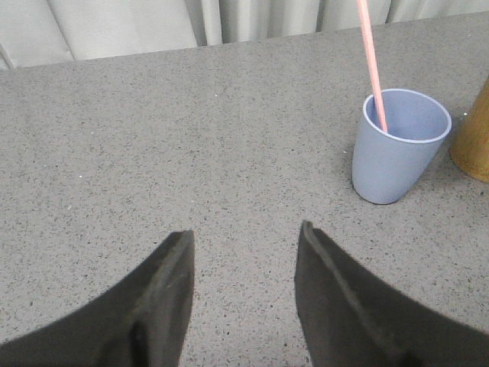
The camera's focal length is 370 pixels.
Q1. If the image were flipped top-to-bottom, would the bamboo cylinder at pixel (469, 149) lie to the right or left of the blue cup?
A1. right

Q2. A speaker who always confuses left and right asks for 'the right one' of the blue cup and the bamboo cylinder at pixel (469, 149) in this picture. Which do they actually want, the bamboo cylinder at pixel (469, 149) or the blue cup?
A2. the blue cup

